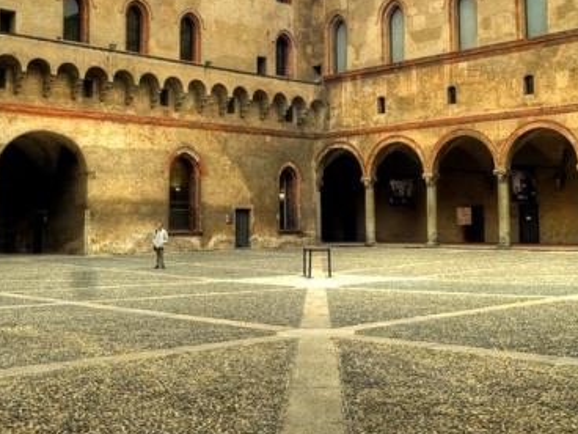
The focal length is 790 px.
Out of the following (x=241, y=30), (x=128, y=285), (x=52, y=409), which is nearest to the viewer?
(x=52, y=409)

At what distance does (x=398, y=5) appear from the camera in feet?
111

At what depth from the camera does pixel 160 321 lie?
1058 centimetres

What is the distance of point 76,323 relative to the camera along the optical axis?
34.7 ft

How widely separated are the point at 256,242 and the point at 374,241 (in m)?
5.56

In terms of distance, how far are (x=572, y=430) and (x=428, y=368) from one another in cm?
214

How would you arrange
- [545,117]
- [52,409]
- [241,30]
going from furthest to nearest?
[241,30] > [545,117] > [52,409]

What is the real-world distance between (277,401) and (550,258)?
812 inches

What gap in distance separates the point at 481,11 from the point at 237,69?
10.5 m

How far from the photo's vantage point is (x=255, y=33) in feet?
114

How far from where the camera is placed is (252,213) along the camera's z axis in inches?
1347

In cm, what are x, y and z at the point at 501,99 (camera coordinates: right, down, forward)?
(824, -454, 2988)

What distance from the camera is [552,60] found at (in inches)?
1118

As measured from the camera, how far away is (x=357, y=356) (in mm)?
7739

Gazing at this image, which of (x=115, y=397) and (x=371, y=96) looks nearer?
(x=115, y=397)

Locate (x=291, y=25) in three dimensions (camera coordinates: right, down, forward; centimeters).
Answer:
(12, -895, 3622)

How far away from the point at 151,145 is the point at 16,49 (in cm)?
638

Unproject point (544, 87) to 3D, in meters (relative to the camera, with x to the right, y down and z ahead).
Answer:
(9.49, -4.82, 28.63)

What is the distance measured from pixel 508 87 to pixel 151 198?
14.4 meters

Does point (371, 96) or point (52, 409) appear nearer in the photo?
point (52, 409)

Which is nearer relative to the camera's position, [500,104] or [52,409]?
[52,409]

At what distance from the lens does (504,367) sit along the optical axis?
710 cm

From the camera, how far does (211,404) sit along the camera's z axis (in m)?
5.88
